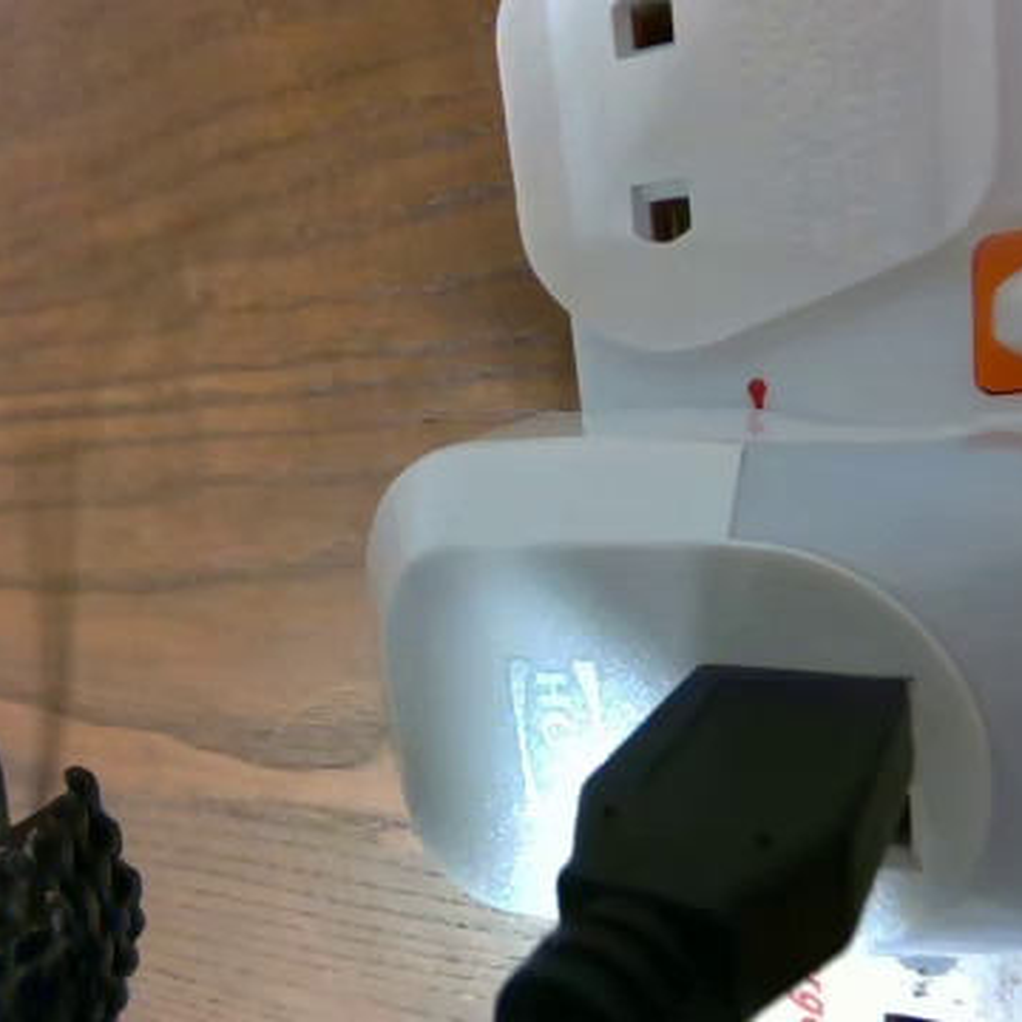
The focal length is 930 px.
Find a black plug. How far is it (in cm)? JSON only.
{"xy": [745, 799], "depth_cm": 5.3}
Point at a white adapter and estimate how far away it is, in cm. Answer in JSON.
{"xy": [878, 200], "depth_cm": 8.7}
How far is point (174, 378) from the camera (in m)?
0.164
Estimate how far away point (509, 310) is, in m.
0.136
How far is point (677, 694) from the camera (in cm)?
6.7
